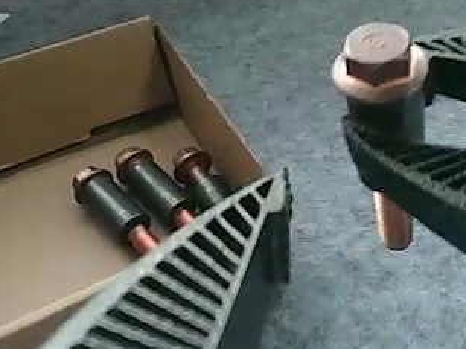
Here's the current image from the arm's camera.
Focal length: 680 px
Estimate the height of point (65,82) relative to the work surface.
It's 1.4 inches up.
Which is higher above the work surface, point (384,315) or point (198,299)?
Point (198,299) is higher.
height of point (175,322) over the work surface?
It's 7.1 inches up.
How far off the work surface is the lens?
It's 10.4 inches up.
